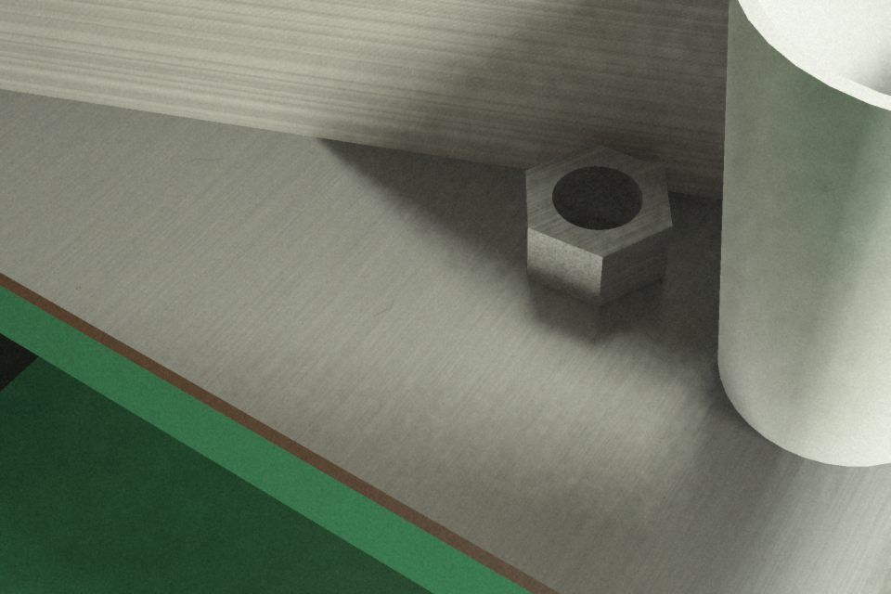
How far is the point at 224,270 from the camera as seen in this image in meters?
0.29

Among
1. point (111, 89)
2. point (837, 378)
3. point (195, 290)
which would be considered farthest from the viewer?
point (111, 89)

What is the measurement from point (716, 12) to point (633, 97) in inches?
1.21

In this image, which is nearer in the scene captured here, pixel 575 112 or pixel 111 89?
pixel 575 112

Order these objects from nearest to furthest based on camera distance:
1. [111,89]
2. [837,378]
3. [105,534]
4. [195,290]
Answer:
1. [837,378]
2. [195,290]
3. [111,89]
4. [105,534]

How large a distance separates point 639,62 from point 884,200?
0.335 ft

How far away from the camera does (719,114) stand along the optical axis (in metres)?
0.28

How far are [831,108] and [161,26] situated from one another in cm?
18.5

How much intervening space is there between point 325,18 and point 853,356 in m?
0.15

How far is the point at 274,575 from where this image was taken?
0.95 meters

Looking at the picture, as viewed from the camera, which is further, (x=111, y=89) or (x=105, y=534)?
(x=105, y=534)

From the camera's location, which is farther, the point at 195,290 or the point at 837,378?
the point at 195,290

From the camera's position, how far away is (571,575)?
23.6cm

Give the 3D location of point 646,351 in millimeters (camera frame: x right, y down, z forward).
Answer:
(44, 12, 271)

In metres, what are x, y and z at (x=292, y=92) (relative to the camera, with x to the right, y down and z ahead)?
(-0.039, -0.052, 0.312)

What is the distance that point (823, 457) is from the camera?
0.25 metres

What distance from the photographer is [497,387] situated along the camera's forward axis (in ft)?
0.87

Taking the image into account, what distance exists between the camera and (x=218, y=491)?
1.00 m

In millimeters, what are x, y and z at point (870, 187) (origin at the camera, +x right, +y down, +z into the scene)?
(64, -16, 184)

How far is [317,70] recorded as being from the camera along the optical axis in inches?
11.97

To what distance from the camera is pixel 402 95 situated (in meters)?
0.30

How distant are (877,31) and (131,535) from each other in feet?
2.79
